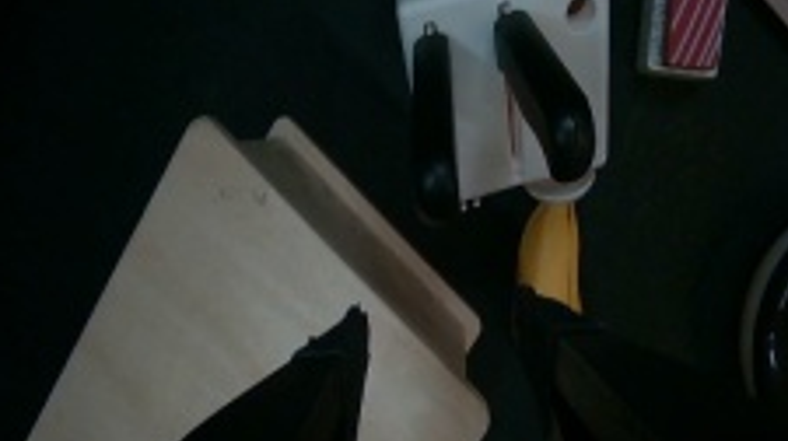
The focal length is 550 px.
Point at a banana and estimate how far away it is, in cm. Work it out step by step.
Pixel: (551, 239)
Edges: (520, 257), (579, 257)
Size in pixels = 579 - 520 = 59 px
True size ≈ 3.2 cm
Distance from the camera = focal length × true size / size in pixels = 550 × 3.2 / 59 = 29.8 cm
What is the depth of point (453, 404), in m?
0.219
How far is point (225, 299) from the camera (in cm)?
21.9
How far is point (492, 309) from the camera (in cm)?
32.8
